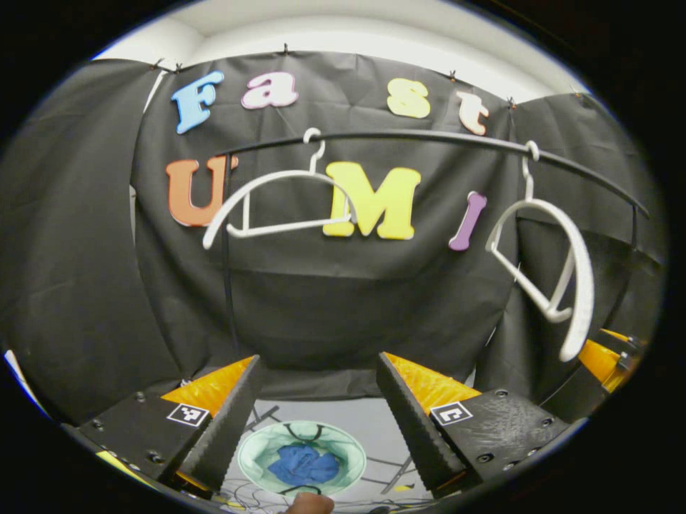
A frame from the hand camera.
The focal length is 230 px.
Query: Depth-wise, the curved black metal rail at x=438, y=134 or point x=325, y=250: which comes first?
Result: The curved black metal rail at x=438, y=134.
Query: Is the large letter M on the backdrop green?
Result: No, it is yellow.
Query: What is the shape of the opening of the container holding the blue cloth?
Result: The opening of the container is oval.
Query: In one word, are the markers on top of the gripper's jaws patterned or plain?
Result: Patterned
